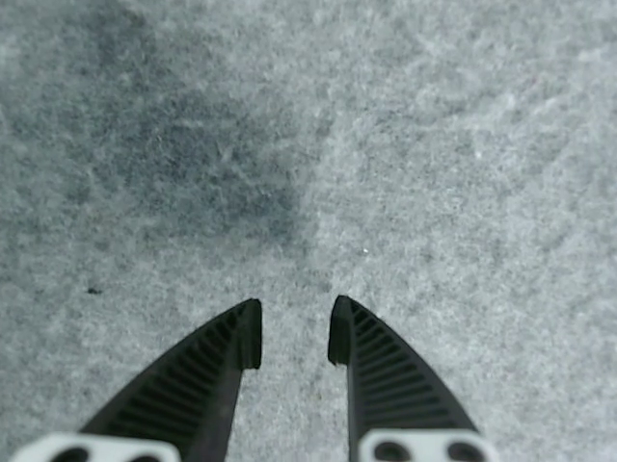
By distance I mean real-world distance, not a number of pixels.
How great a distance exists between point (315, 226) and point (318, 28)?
65 millimetres

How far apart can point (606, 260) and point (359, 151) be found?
0.305 ft

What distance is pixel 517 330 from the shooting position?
0.156 meters

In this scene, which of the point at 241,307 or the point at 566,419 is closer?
the point at 241,307

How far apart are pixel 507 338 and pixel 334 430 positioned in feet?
0.234

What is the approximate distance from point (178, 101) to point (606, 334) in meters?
0.169

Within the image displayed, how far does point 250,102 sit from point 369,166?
1.80 inches

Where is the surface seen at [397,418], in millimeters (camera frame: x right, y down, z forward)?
(18, 36, 83)

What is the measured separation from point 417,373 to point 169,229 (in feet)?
0.323

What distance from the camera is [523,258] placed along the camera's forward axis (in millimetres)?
152

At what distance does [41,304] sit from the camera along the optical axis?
15.9 centimetres

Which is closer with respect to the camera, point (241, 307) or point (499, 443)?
point (241, 307)

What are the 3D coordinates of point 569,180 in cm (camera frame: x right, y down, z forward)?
(8.9, -1.6, 14.7)

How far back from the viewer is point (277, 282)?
6.16 inches

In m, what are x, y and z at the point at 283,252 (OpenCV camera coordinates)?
(-0.006, 0.009, 0.155)

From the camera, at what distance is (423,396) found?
0.087 meters

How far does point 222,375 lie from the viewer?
9.7 cm

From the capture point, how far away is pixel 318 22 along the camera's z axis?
0.142 m

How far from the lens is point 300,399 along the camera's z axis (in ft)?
0.533

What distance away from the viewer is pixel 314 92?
0.146 meters
